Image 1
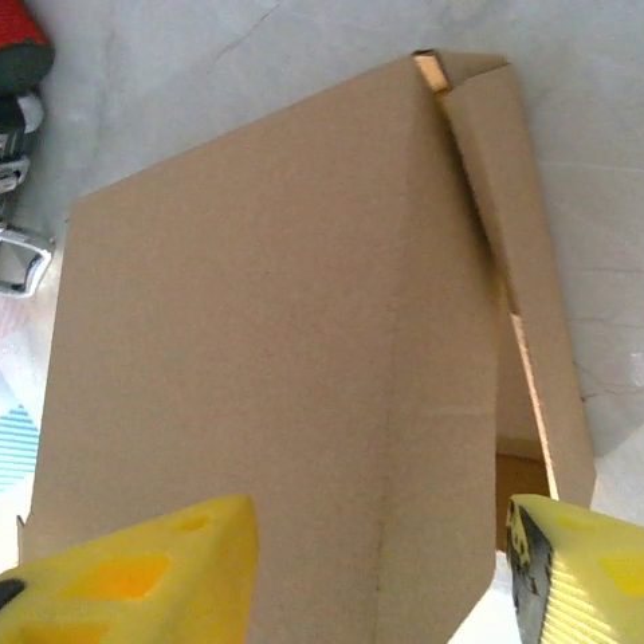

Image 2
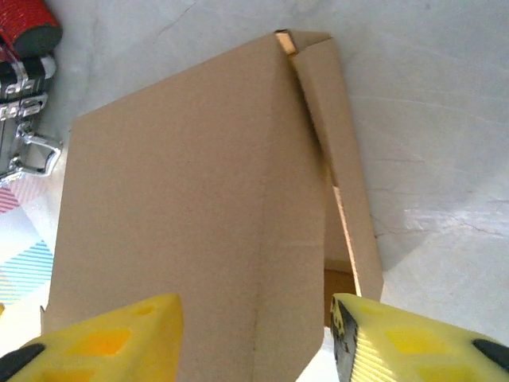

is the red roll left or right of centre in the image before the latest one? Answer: Left
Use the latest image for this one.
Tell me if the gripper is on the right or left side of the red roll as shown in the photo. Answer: Right
